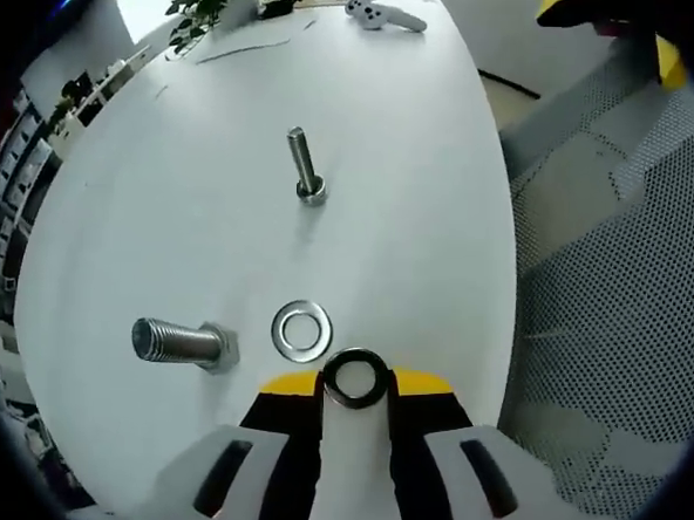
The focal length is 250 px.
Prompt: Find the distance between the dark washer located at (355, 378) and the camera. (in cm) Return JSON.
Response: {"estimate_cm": 13.1}

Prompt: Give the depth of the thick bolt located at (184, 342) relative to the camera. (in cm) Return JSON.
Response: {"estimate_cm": 9.9}

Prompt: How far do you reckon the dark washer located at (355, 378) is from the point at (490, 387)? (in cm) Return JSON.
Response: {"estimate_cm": 8.6}

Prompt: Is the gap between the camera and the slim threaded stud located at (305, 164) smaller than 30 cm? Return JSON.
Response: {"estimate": true}

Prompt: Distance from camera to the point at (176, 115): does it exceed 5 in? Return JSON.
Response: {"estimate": true}

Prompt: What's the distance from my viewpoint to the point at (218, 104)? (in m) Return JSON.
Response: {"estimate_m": 0.240}

